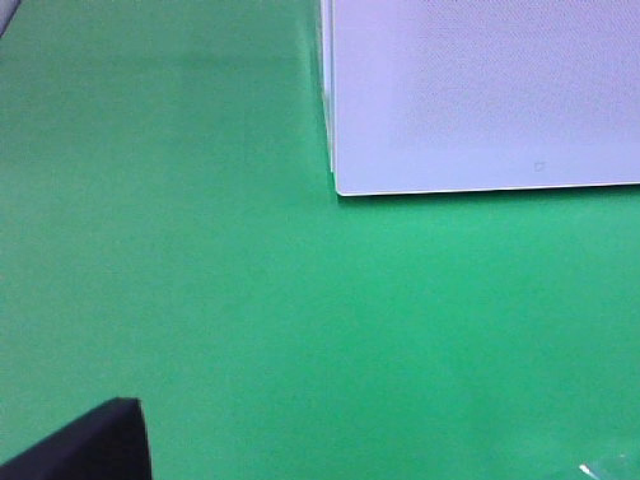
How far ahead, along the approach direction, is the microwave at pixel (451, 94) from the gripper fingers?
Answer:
roughly 35 centimeters
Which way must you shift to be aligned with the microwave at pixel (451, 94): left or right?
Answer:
right
